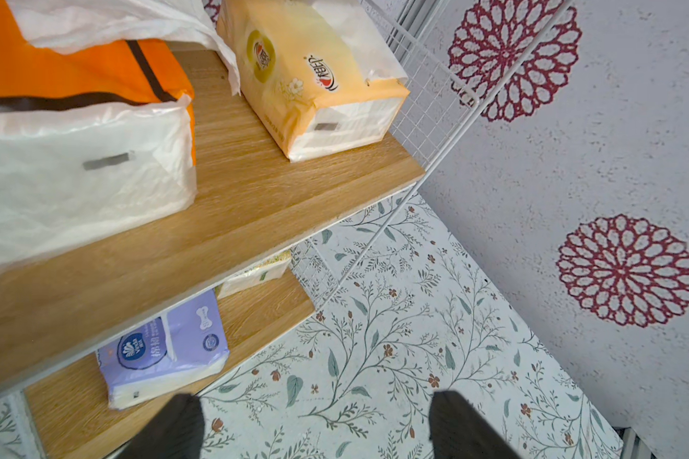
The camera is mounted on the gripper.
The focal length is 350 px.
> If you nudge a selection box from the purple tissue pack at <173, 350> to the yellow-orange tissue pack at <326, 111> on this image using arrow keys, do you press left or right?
Right.
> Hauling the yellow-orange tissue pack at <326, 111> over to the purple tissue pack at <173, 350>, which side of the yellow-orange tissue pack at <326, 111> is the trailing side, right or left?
Right.
